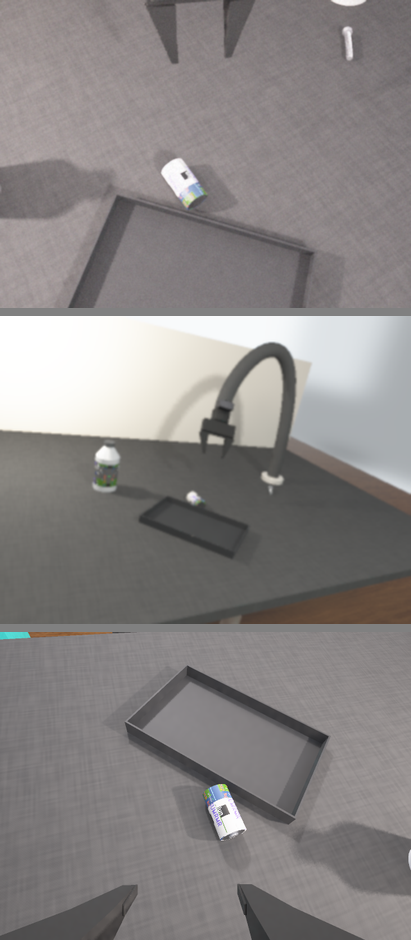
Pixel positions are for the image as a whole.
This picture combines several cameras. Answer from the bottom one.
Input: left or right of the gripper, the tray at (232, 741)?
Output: right
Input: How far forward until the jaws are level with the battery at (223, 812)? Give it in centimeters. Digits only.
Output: 14.0
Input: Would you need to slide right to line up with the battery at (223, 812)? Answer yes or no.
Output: Yes
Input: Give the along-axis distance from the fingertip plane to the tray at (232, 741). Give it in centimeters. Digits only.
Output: 22.9
